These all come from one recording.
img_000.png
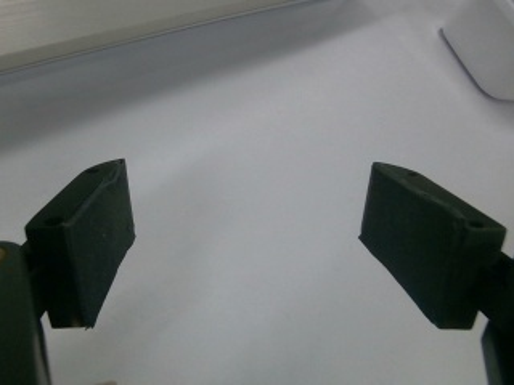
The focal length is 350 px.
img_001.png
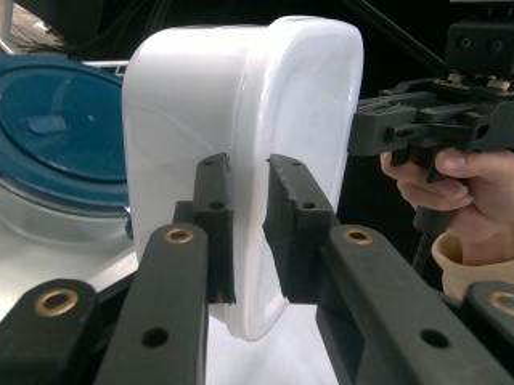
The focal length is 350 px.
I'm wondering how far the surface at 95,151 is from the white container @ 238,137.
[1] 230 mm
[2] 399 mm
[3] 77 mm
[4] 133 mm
4
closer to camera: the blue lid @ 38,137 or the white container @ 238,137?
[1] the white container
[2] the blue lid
1
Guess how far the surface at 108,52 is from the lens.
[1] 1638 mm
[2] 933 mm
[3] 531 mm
1
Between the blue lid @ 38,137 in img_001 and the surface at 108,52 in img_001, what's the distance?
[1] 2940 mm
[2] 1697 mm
2
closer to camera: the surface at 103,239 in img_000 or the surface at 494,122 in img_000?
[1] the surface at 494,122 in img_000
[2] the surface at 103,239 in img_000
2
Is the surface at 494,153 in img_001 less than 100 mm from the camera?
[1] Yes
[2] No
2
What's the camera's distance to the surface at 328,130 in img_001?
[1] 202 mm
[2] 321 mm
1
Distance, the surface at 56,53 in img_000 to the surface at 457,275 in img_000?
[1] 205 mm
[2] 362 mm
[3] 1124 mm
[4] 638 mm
1
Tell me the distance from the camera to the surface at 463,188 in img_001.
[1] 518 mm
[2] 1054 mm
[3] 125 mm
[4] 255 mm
4
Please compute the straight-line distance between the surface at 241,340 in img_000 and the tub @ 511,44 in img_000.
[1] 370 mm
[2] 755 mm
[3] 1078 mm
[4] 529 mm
1
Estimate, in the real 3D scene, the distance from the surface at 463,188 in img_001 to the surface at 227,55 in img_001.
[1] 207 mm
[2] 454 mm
1
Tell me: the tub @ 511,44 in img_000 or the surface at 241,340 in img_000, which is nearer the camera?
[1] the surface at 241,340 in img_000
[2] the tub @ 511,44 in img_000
1
